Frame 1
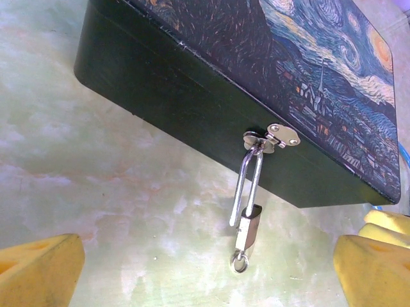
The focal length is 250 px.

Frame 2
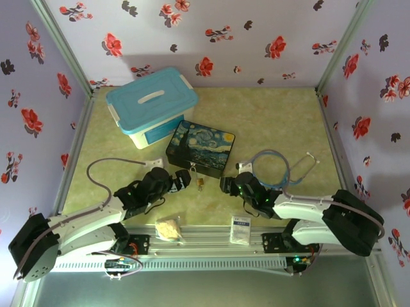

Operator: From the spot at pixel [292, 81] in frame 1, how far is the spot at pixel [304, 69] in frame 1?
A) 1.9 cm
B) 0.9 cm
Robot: A
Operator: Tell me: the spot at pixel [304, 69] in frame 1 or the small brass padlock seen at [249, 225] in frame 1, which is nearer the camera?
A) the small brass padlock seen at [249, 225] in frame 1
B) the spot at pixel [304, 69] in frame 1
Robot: B
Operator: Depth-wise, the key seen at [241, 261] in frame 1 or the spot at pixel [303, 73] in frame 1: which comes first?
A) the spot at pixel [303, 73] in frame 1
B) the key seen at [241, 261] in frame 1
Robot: A
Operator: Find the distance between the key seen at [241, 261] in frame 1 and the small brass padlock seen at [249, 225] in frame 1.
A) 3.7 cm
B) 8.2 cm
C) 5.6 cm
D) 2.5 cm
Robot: A
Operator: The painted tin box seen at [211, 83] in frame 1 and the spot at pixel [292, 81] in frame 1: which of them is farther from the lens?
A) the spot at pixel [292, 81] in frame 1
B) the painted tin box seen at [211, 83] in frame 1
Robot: A
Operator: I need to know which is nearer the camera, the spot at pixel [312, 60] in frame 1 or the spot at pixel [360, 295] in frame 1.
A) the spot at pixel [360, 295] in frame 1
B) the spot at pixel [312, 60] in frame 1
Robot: A
